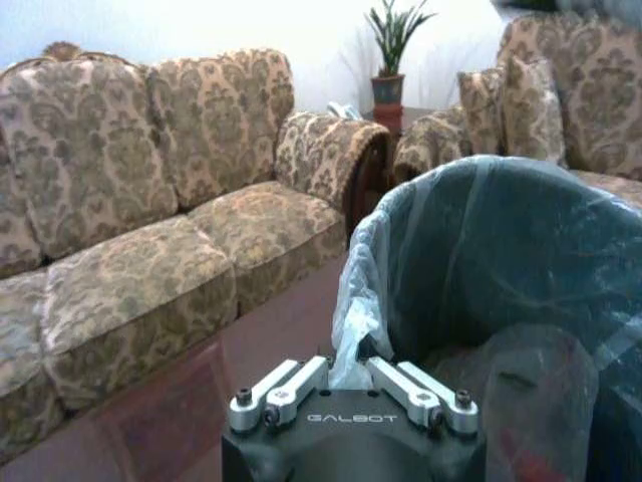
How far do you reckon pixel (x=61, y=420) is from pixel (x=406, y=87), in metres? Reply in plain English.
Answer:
Pixel (x=61, y=420) and pixel (x=406, y=87) sit about 2.931 metres from each other.
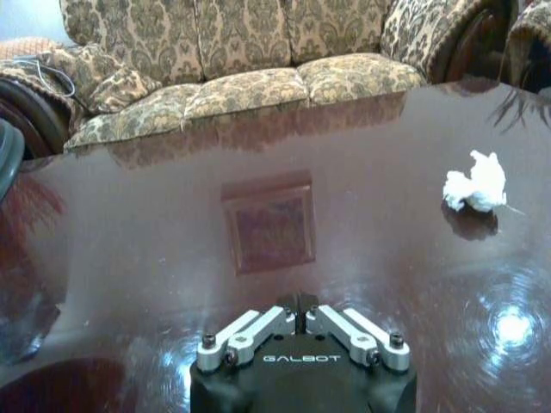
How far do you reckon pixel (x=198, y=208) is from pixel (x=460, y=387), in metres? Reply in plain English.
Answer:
Pixel (x=198, y=208) and pixel (x=460, y=387) sit about 0.443 metres from each other.
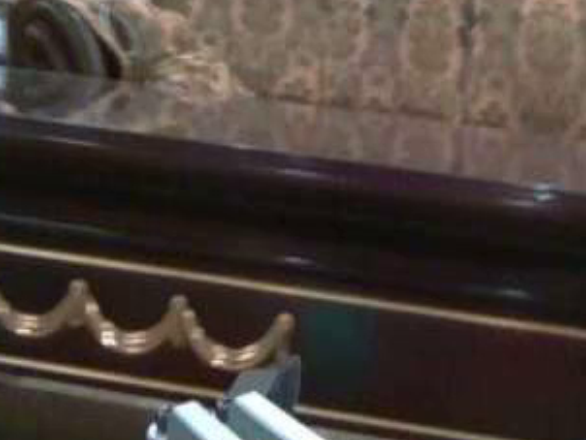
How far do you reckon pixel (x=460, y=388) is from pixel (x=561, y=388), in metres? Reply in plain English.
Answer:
Pixel (x=460, y=388) and pixel (x=561, y=388) sit about 0.100 metres from each other.
